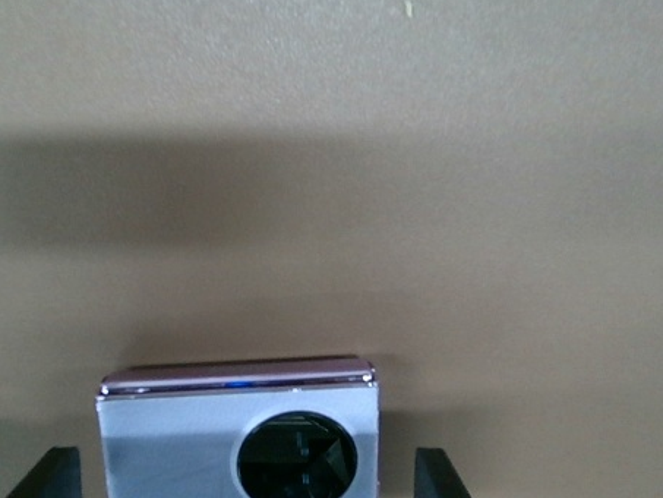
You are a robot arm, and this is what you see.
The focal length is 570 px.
Which has the larger distance to the camera, the surface at <92, 145> or the surface at <452, 374>? Tell me briefly.

Looks like the surface at <452, 374>.

Quick check: how far is the lavender phone seen at <236, 476> from the surface at <467, 113>? Use centimetres. Tell me briefly.

11.2 cm

Can you tell if the lavender phone seen at <236, 476> is more than 6.1 cm away from the camera?

Yes

What's the straight distance from the surface at <92, 145> over to the surface at <114, 350>? Use centimetres. Tell me briefly.

Around 5.5 cm, point to point.

Tell me the distance from the camera to the surface at <612, 109>. Use centimetres. Answer in a sentence.

I'd estimate 15.3 cm.

At what distance from the camera does the surface at <409, 214> appear? Use centimetres. Tell me briefly.

About 15.3 cm.

Say the depth of the surface at <114, 350>. Use centimetres. Tell me briefly.

15.1 cm or so.

Depth to the surface at <467, 113>, please. Use centimetres. Answer in a sentence.

The depth is 14.8 cm.

